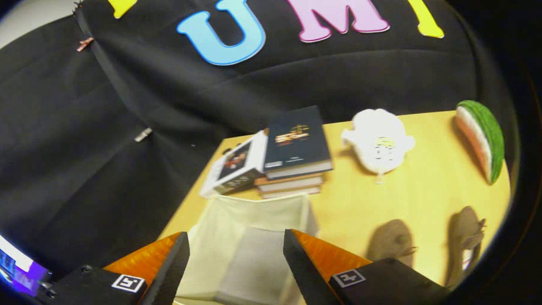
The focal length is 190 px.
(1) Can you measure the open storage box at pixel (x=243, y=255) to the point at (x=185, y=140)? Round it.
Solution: 83 cm
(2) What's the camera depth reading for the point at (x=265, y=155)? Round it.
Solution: 50 cm
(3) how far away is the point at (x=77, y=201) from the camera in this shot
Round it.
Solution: 53 cm
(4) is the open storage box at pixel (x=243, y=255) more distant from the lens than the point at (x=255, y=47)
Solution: no
